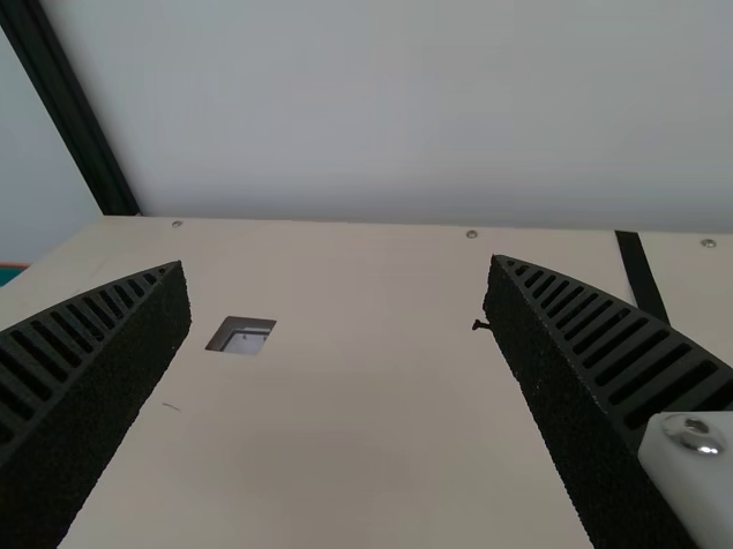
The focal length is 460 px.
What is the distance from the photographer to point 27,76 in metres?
0.653

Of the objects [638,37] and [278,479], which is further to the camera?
[638,37]

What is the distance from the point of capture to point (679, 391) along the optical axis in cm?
7.1

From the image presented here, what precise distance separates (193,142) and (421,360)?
1.561 ft

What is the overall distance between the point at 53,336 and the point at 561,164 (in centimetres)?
57.4

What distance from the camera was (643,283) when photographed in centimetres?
46.1

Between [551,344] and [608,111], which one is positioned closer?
[551,344]

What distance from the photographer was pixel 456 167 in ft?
1.929

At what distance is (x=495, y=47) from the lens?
492 millimetres

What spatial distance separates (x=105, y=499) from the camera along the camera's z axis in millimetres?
350

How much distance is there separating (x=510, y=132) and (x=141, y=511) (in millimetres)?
533

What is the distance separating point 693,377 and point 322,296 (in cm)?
45.0

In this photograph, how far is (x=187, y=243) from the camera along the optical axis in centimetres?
63.7

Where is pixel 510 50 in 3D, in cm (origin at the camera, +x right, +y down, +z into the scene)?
(15.7, -24.4, 49.0)

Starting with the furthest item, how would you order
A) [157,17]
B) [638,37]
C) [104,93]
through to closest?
[104,93], [157,17], [638,37]

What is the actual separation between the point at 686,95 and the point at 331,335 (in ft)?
1.487

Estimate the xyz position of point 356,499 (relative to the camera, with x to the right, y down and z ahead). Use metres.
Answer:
(-0.008, 0.163, 0.326)

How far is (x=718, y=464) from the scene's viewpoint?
54 mm

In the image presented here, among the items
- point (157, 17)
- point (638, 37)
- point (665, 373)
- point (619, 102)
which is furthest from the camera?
point (157, 17)

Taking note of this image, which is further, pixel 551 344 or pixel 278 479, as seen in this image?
pixel 278 479

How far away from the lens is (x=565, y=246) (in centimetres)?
52.5

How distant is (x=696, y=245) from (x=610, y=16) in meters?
0.261

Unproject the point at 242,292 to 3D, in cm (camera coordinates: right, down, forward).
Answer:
(-14.6, 2.1, 53.6)
